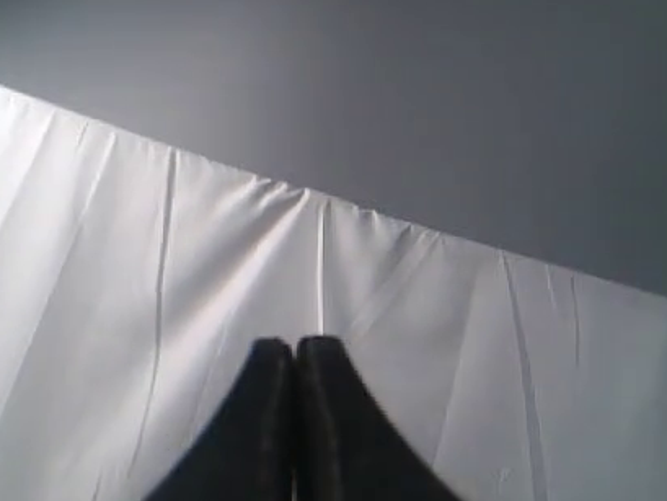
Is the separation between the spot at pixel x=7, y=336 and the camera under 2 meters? Yes.
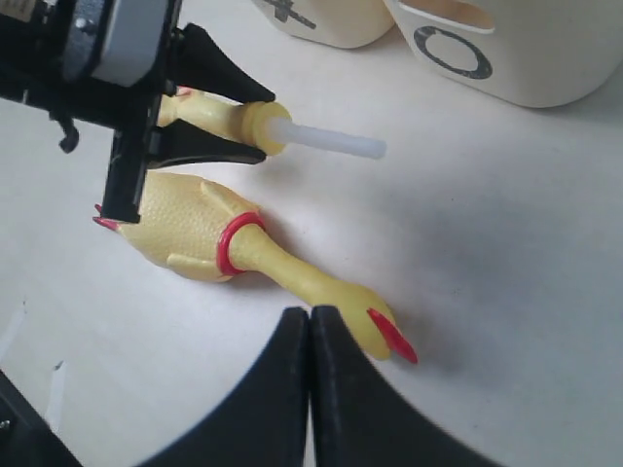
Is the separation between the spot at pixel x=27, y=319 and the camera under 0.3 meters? No.
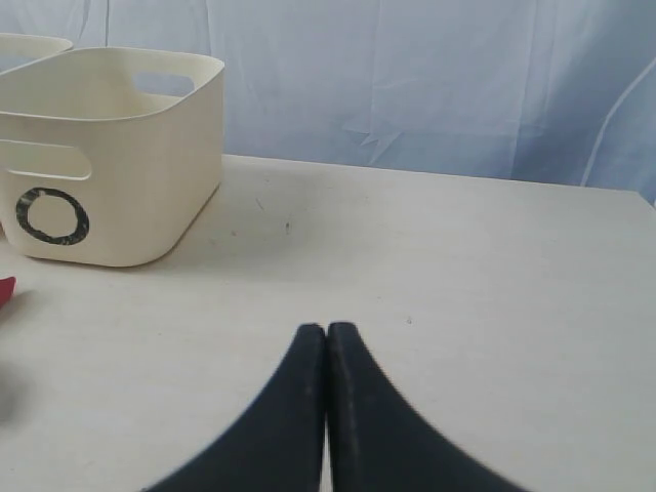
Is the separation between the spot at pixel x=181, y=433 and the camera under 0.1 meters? No.
